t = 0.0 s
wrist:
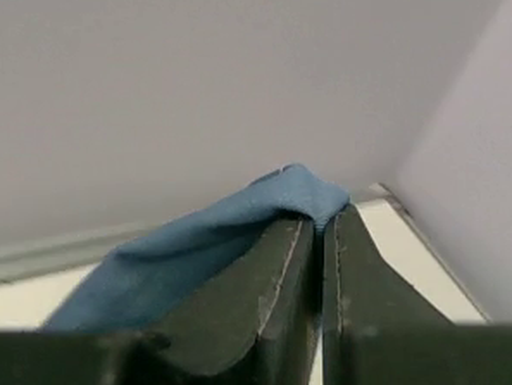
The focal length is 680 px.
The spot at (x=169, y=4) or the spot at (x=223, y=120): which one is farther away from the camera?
spot at (x=223, y=120)
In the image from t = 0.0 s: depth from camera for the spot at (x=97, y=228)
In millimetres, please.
880
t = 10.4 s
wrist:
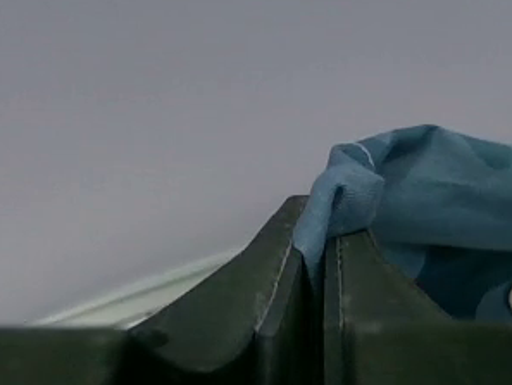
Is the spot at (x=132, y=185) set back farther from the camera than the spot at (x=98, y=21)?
yes
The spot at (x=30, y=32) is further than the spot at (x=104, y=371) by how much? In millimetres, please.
483
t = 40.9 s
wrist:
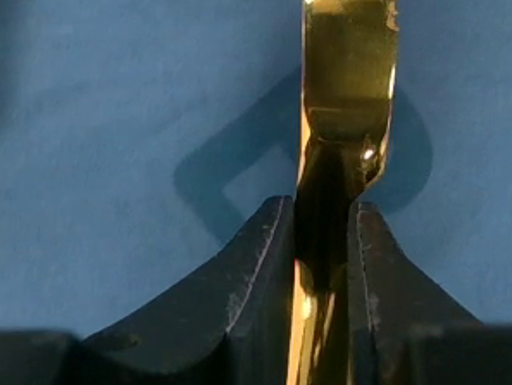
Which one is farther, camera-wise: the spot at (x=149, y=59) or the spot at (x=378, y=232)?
spot at (x=149, y=59)
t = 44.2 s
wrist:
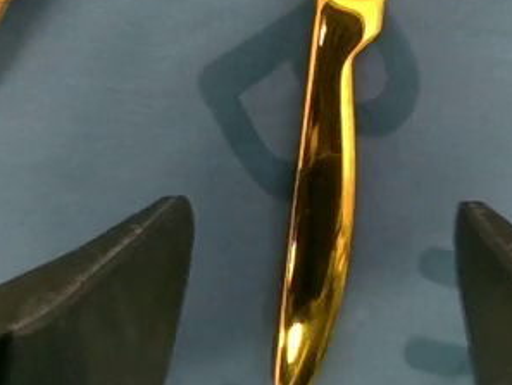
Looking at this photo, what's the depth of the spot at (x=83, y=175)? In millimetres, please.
172
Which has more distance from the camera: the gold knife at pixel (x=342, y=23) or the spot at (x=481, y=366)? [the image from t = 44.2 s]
gold knife at pixel (x=342, y=23)
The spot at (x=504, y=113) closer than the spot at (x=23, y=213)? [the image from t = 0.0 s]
no
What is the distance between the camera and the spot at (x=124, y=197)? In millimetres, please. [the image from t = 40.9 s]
157
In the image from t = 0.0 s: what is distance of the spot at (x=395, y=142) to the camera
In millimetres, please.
1088
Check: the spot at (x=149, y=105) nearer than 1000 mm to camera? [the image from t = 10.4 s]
yes
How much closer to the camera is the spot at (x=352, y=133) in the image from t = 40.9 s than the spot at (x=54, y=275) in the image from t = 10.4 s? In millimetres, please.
569
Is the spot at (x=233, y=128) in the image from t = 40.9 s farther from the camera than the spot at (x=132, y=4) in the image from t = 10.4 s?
no
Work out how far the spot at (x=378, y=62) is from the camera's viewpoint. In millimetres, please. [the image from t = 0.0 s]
898
